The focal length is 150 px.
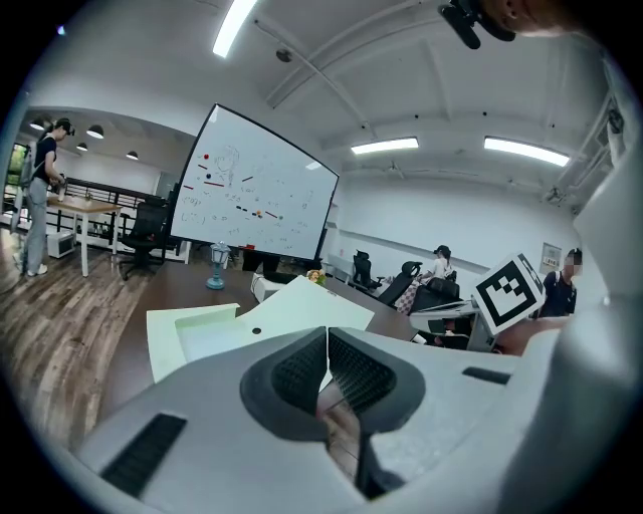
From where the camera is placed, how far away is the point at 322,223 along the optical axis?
142.2 cm

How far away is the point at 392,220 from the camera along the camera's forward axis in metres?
3.367

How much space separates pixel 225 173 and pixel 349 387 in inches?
44.86

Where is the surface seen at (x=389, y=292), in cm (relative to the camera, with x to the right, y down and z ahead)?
(64.3, 38.5, 140.8)

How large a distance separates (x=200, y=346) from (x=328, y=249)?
4.356 meters

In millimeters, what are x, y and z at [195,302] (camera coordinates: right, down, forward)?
(-418, 159, 391)

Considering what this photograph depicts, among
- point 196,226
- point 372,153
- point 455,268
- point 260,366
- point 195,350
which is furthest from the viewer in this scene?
point 372,153

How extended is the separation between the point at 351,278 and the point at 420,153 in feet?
10.023

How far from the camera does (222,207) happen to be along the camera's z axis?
84.8cm

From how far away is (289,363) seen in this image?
2.60 inches

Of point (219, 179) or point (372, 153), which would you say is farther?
point (372, 153)

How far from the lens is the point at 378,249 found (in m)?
3.628

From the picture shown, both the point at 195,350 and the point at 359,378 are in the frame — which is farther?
the point at 195,350

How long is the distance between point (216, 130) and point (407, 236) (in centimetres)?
353.2

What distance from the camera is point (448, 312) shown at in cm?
16.6

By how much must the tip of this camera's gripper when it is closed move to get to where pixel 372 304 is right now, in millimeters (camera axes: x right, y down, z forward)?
(295, 270, 800)

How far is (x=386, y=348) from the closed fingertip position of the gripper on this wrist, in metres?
0.050

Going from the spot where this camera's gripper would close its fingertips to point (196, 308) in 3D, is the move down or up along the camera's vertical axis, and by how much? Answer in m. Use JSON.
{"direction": "down", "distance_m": 0.080}

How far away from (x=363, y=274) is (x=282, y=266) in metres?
2.138

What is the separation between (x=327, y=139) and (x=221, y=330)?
4144 mm

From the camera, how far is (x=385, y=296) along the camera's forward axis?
142.0 cm

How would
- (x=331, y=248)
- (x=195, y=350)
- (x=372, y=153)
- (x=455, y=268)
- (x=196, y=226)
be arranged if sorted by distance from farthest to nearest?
1. (x=331, y=248)
2. (x=372, y=153)
3. (x=455, y=268)
4. (x=196, y=226)
5. (x=195, y=350)

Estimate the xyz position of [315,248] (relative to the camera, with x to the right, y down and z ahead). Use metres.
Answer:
(-0.081, -0.053, 1.450)

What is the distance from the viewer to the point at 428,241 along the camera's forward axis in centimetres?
279.8

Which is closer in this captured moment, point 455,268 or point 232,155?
point 232,155

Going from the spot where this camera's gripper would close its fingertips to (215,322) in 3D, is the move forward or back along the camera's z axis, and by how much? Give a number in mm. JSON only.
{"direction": "forward", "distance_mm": 226}

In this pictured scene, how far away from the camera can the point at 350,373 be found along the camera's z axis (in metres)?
0.079
